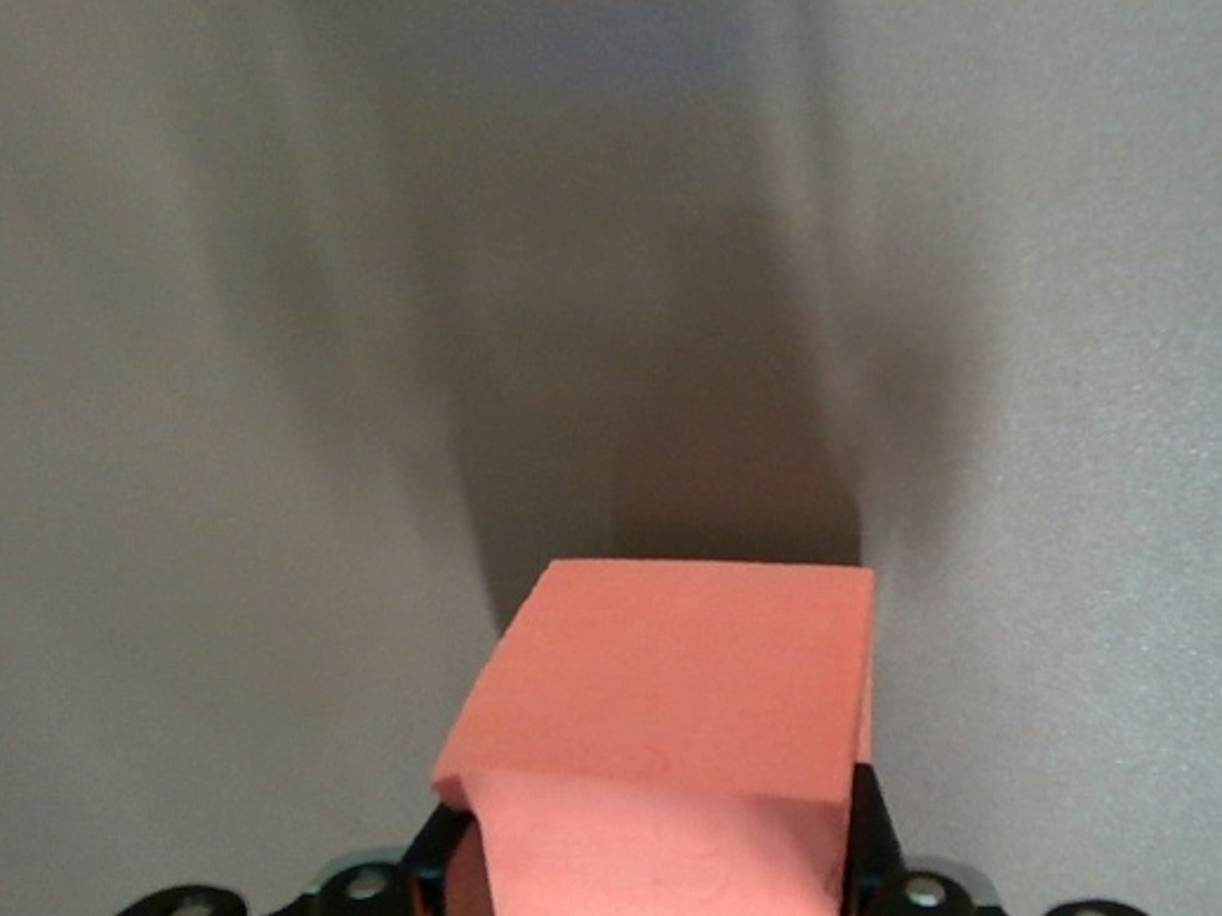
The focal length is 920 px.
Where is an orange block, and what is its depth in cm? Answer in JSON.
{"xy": [660, 733], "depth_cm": 13.0}
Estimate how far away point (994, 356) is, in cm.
15.7
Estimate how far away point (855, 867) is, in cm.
12.5
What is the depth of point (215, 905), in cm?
10.8
